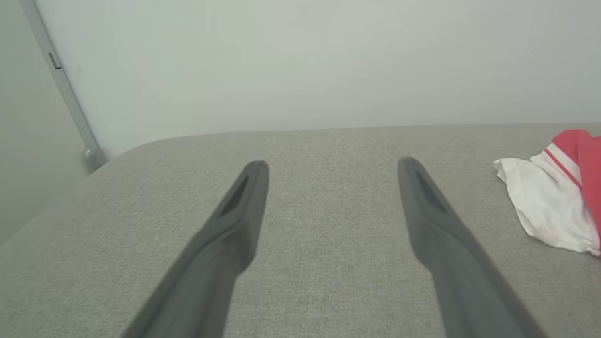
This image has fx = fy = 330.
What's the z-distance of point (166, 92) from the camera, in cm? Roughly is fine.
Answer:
about 75 centimeters
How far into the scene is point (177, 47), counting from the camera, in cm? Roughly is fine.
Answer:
about 69 centimeters
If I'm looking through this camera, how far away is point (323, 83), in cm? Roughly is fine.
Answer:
about 67 centimeters
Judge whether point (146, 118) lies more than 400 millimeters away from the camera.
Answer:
yep
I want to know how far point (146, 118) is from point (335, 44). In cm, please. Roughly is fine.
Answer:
about 47 centimeters
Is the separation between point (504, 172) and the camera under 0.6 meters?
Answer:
yep
